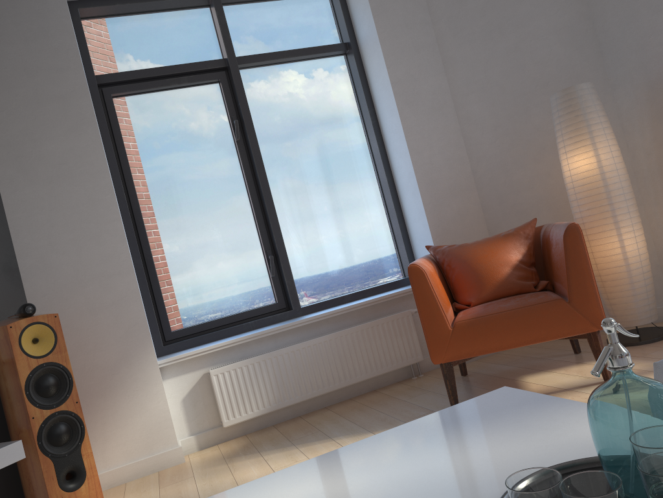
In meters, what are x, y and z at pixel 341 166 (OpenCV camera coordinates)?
(0.08, -0.63, 4.35)

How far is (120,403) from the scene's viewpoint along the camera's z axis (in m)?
3.28

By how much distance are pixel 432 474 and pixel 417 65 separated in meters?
3.48

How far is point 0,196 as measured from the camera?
10.5ft

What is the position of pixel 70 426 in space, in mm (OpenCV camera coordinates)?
(-1254, 852, 2763)

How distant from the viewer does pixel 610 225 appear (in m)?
3.30

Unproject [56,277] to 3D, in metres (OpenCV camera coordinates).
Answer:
(-1.56, 0.16, 3.25)

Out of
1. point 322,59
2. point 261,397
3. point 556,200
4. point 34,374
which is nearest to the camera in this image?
point 34,374

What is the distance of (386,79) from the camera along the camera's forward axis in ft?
13.3

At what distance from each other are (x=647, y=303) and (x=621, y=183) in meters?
0.70

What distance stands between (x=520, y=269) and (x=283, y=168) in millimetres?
1879

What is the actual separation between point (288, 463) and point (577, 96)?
2609 millimetres

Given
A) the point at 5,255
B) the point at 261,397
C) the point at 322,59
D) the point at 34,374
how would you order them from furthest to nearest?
the point at 322,59 → the point at 261,397 → the point at 5,255 → the point at 34,374

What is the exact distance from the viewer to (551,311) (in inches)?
111

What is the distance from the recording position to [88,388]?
3244 mm

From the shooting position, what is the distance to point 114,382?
329cm

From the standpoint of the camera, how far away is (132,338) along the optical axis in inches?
132

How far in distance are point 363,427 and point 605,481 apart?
7.95ft

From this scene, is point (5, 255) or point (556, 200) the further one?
point (556, 200)

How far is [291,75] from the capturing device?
169 inches

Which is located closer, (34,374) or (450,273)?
(34,374)

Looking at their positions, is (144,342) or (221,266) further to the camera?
(221,266)

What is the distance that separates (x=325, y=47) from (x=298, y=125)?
64cm
